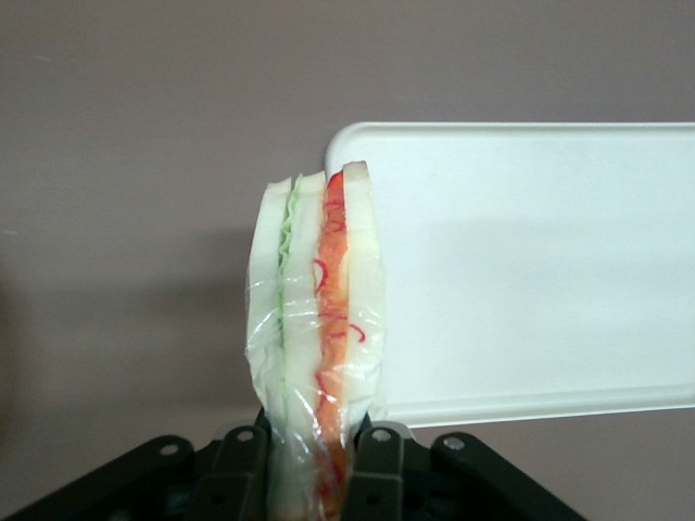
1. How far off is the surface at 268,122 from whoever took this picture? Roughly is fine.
Approximately 14 in.
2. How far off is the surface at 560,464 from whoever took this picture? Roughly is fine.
Approximately 16 in.
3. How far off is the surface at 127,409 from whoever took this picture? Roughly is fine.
Approximately 14 in.
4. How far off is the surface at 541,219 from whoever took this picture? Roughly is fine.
Approximately 15 in.
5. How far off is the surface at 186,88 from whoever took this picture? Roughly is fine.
Approximately 13 in.
